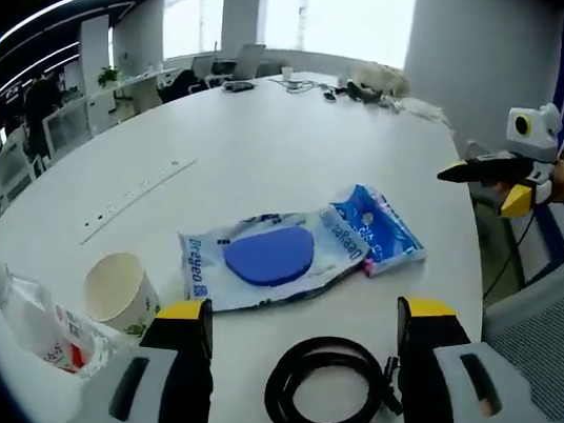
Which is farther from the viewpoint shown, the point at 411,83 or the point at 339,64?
the point at 339,64

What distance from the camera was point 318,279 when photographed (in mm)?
234

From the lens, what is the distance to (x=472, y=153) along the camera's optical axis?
3.651 feet

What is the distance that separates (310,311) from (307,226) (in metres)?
0.118

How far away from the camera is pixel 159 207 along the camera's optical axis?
33.0 cm

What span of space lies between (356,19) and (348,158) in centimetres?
210.3

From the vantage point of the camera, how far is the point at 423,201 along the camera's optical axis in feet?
1.185

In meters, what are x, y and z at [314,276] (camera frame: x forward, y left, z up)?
(0.240, -0.035, -0.072)

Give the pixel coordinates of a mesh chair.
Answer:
(557, 337)

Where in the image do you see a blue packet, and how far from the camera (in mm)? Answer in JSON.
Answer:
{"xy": [380, 237], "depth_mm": 273}

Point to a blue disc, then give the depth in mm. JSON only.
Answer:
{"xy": [266, 258], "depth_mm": 254}

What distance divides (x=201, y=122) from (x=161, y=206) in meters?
0.389

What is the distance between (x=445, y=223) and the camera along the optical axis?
0.317 m

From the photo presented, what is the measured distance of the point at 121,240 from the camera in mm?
274

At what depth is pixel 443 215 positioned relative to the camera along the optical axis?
334 millimetres

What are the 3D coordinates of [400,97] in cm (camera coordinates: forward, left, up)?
(116.3, -76.0, 74.8)

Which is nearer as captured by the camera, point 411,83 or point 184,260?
point 184,260

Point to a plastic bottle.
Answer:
[28,315]

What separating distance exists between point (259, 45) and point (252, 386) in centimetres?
217.3

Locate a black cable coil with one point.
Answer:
(324, 389)

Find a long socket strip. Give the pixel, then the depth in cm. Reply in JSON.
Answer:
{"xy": [134, 196], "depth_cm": 35.0}

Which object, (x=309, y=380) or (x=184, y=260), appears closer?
(x=309, y=380)

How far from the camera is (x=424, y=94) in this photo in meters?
1.566
